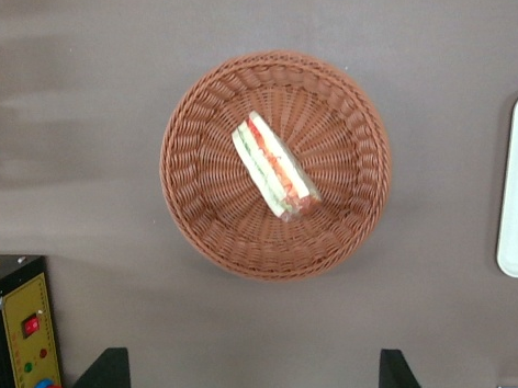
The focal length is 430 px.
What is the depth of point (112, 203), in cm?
61.4
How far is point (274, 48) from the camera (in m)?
0.556
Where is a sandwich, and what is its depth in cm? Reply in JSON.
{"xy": [273, 166], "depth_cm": 49.4}
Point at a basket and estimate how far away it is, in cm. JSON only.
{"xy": [192, 207], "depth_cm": 57.7}
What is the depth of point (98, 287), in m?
0.647
